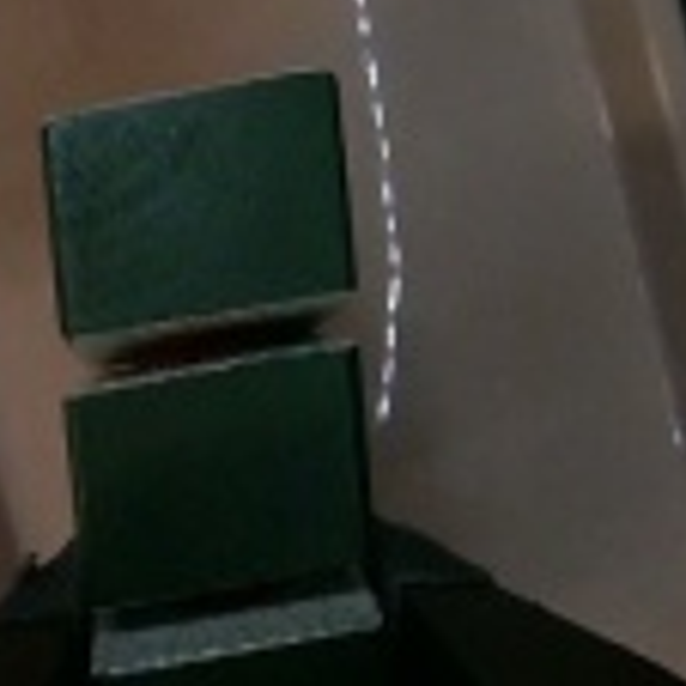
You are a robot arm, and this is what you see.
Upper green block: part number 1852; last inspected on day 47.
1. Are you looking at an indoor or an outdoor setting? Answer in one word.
Indoor
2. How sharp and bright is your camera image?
Blurry and rather dim
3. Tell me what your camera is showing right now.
Two dark green, block-like pieces sit one above the other with a narrow gap between them, in front of a blurry brownish-grey background with a dashed line of bright glints.
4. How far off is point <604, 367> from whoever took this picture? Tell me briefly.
Roughly 19.9 centimeters.
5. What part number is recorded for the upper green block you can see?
Part number 1852
